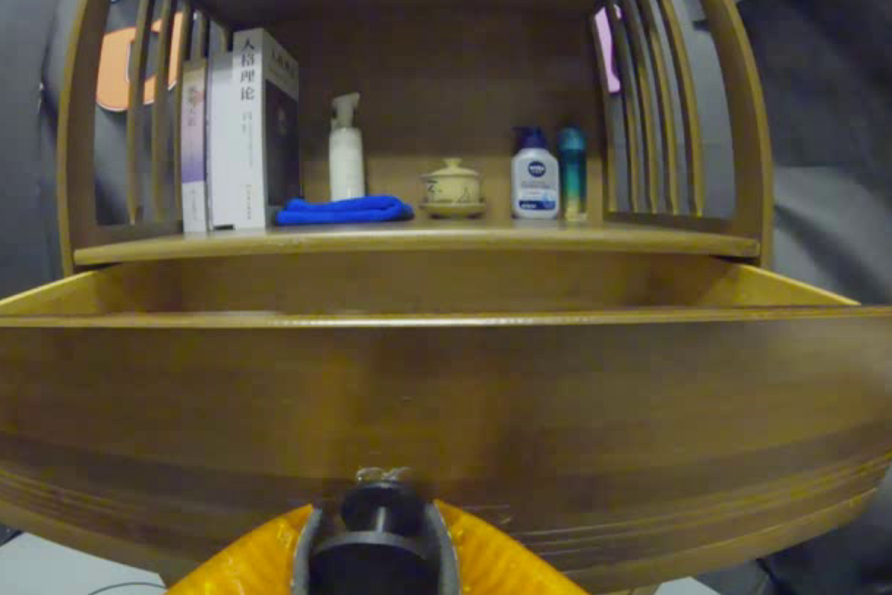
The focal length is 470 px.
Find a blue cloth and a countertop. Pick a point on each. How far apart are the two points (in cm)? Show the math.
Blue cloth: pixel (343, 211), depth ~ 48.3 cm
Countertop: pixel (413, 242), depth ~ 28.5 cm
Difference in the image plane ~ 9.8 cm
Depth difference = 48.3 - 28.5 = 19.8 cm
Distance = sqrt(difference in the image plane**2 + depth difference**2) = sqrt(9.8**2 + 19.8**2) = 22.1 cm
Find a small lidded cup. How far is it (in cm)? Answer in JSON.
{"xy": [451, 188], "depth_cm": 52.6}
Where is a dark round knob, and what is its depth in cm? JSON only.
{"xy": [374, 563], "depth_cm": 10.4}
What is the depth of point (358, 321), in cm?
13.6
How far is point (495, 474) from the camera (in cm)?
14.7
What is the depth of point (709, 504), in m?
0.15
